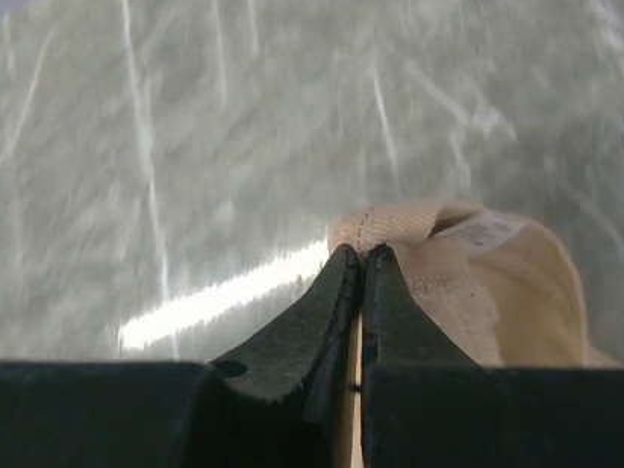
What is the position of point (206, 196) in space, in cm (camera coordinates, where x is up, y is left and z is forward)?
(1.7, 4.7, 27.5)

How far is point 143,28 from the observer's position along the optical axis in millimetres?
277

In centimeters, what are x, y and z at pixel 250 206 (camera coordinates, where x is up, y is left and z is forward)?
(1.2, 2.7, 26.9)

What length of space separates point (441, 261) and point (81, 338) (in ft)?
0.652

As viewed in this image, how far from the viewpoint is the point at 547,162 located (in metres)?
0.228

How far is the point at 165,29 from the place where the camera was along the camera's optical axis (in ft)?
0.898

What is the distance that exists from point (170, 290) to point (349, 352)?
213mm

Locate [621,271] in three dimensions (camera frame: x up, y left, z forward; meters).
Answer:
(-0.015, -0.122, 0.223)

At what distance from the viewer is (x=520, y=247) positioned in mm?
205

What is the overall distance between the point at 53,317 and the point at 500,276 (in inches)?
8.57

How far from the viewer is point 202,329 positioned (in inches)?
11.11

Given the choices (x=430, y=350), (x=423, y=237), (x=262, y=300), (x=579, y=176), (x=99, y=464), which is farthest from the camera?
(x=262, y=300)

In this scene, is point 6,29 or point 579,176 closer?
point 579,176

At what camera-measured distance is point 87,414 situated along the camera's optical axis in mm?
35

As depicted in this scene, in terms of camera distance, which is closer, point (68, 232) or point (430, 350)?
point (430, 350)

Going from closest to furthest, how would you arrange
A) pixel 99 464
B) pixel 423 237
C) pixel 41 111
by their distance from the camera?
pixel 99 464 < pixel 423 237 < pixel 41 111

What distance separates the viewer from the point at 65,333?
305 mm

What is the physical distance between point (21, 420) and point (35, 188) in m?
0.294

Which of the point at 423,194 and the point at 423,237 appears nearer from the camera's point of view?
the point at 423,237

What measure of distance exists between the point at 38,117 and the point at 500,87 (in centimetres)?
21.7

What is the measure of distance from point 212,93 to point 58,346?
144mm

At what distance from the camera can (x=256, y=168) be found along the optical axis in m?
0.266

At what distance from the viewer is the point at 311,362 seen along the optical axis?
79mm
